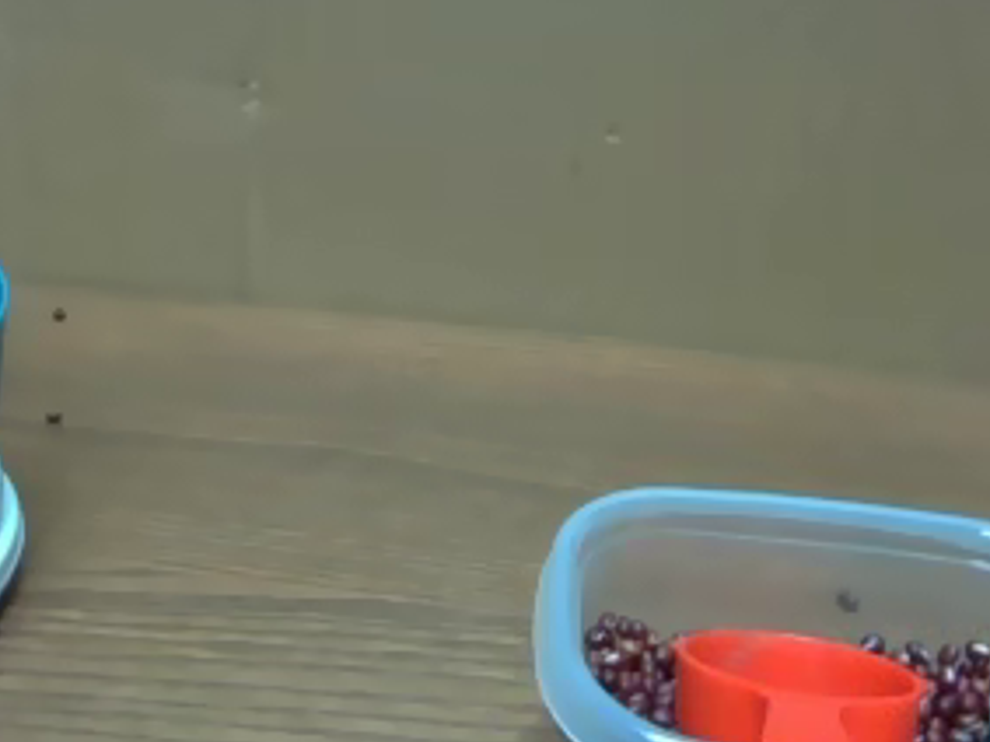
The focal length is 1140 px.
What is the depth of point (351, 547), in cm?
43.3
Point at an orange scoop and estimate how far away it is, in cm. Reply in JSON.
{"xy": [799, 701], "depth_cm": 27.0}
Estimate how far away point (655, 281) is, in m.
0.604
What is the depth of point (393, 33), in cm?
57.3
